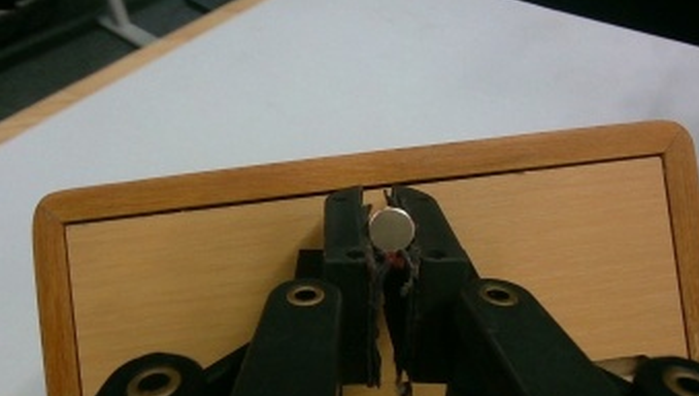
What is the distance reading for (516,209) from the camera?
0.400ft

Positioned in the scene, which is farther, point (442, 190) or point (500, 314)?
point (442, 190)

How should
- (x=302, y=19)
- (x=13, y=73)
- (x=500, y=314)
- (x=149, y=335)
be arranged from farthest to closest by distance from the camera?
1. (x=13, y=73)
2. (x=302, y=19)
3. (x=149, y=335)
4. (x=500, y=314)

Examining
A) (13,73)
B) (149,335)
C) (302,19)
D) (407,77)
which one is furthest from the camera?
(13,73)

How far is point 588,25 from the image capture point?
440 mm

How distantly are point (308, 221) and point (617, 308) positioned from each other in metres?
0.084

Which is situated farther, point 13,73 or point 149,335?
point 13,73

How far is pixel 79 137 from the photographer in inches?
12.82

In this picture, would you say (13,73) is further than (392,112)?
Yes

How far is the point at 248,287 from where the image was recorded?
0.391ft

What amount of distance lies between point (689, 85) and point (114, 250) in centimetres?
43.9

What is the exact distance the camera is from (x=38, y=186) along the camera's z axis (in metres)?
0.291

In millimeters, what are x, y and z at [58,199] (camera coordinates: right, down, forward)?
(-80, 0, 120)

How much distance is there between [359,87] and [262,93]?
79mm

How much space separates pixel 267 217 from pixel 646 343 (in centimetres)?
10.4

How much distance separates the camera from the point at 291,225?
0.121 metres

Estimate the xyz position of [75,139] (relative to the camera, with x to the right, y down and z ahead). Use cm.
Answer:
(-20.3, -4.3, 32.3)

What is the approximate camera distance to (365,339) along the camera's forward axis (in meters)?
0.077

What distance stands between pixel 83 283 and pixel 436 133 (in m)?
0.261

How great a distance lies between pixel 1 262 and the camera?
25.0 cm

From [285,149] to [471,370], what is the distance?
261 mm

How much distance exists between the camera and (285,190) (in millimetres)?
122

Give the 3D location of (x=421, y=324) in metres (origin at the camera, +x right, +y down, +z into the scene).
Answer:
(0.012, 0.022, 0.077)
